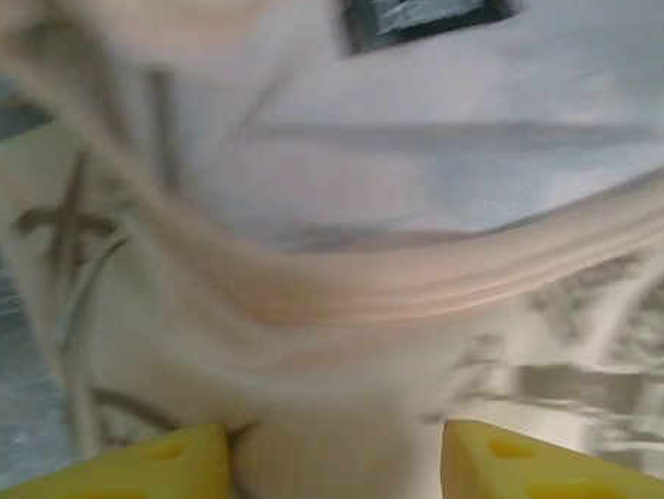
which farther the surface at 39,312 or the surface at 241,237 - the surface at 39,312
the surface at 512,94 distance from the surface at 241,237 - 7.3 centimetres
less depth (the surface at 521,450 vs the surface at 444,414) - the surface at 521,450
camera-to-surface at 512,94 distance - 13.2 centimetres
